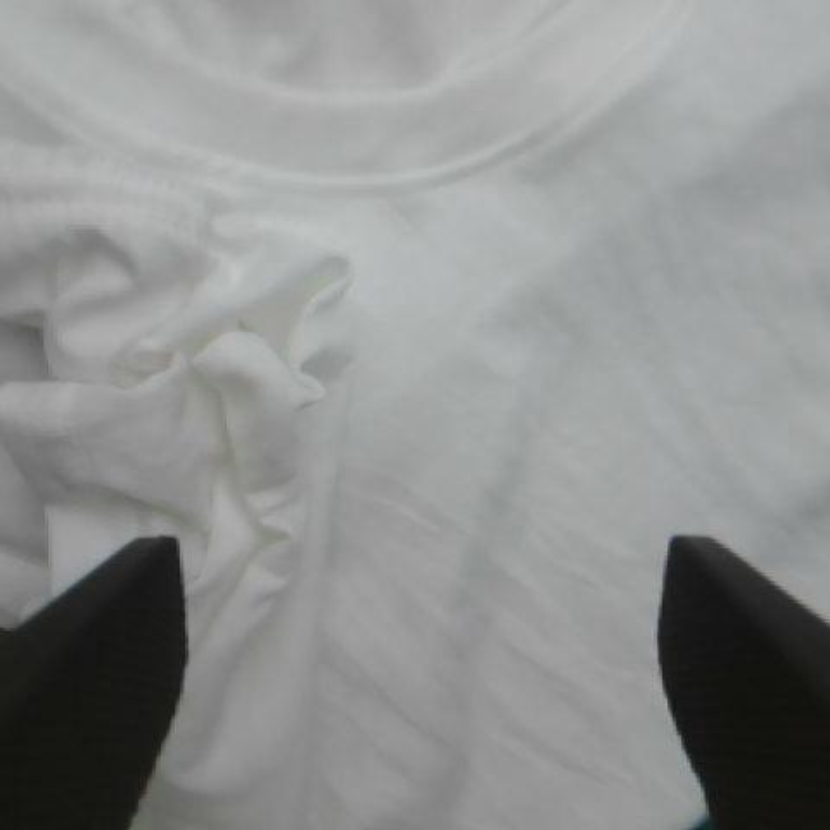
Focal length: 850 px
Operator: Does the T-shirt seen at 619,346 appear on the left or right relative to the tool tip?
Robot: Right.
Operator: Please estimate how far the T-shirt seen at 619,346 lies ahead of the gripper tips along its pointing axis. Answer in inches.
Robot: About 4.3 in.
